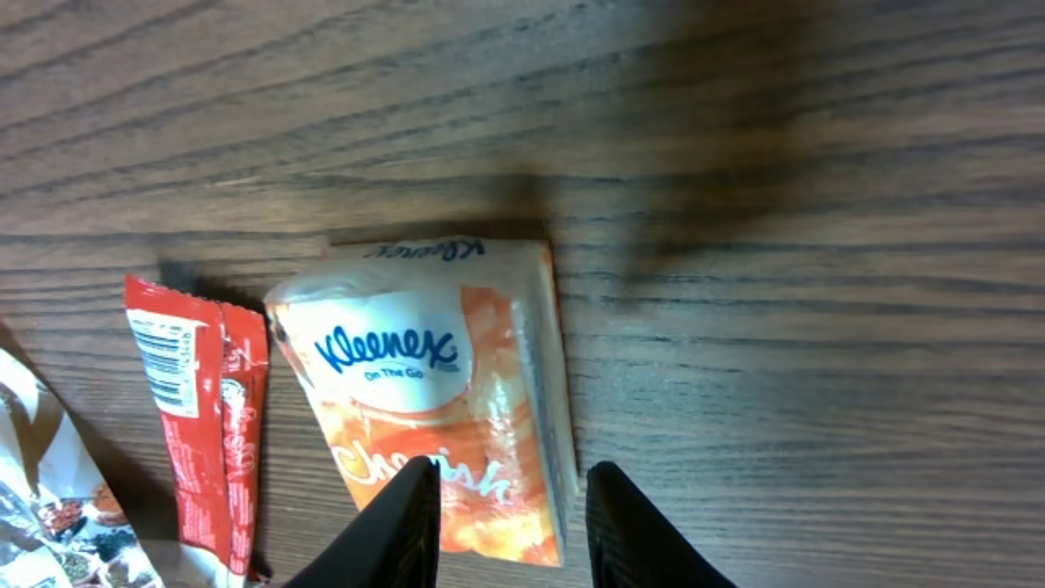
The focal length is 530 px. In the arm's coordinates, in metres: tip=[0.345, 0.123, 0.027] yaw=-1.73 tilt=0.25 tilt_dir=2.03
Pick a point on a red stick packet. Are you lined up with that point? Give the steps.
Red stick packet: at (198, 335)
Spot straight below the gripper: (526, 448)
Offset right in the image: about -0.087 m
Offset up in the image: about -0.001 m
Image right, in the arm's axes = (cos(yaw), sin(yaw)) = (cos(-1.73), sin(-1.73)) = (-0.159, -0.987)
Image up, in the arm's axes = (-sin(yaw), cos(yaw)) = (0.987, -0.159)
Move = offset right * image right + offset up * image up = -0.087 * (-0.159, -0.987) + (-0.001) * (0.987, -0.159) = (0.013, 0.086) m
New position = tip + move = (0.345, 0.123) + (0.013, 0.086) = (0.358, 0.209) m
Length of the move = sqrt(0.013^2 + 0.086^2) = 0.087 m
Lined up (within 0.02 m)? 0.087 >= 0.02, so no
